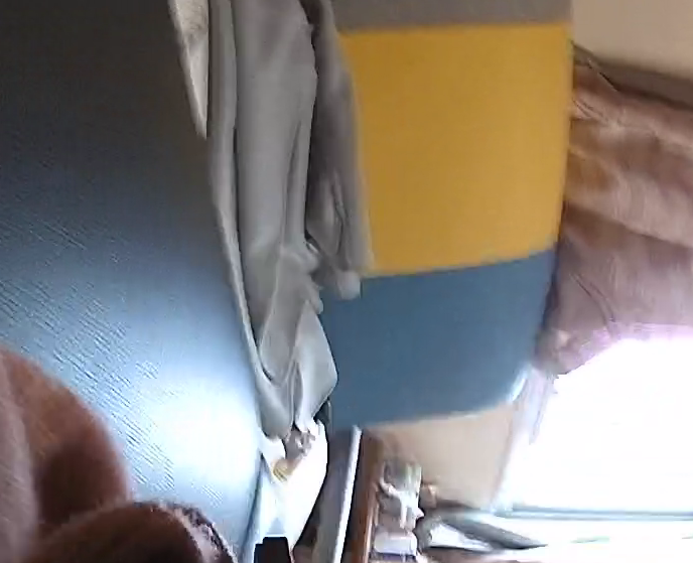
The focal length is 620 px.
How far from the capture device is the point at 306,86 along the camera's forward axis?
67.4cm

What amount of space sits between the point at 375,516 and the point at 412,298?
2.590ft

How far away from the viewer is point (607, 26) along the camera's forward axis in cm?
98.8

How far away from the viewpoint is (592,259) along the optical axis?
42.94 inches

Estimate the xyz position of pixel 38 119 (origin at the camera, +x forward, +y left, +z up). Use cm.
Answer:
(15.9, 8.5, 5.0)

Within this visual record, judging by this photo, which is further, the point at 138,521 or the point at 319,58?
the point at 319,58

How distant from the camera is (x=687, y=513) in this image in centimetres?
193.3

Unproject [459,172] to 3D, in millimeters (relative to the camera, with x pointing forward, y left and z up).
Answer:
(918, -172, 165)

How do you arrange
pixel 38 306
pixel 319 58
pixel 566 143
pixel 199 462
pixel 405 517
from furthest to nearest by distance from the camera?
pixel 405 517, pixel 566 143, pixel 319 58, pixel 199 462, pixel 38 306

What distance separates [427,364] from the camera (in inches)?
45.20

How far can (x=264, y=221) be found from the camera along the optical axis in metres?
0.661

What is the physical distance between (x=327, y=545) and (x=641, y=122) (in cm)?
95.1

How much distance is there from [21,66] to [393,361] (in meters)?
1.012

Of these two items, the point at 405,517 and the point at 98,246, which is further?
the point at 405,517

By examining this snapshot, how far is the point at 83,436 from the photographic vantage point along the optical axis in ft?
0.425

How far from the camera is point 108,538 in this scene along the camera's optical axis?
0.316 feet

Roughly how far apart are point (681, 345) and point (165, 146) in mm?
1150

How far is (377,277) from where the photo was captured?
1.007 metres

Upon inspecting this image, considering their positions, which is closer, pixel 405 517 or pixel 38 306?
pixel 38 306

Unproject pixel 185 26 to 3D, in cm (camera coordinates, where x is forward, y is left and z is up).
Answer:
(49.8, 12.8, 22.6)

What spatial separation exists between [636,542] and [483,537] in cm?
56.4

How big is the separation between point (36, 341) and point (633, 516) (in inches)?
88.79

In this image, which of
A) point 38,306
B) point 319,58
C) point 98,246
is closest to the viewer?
point 38,306
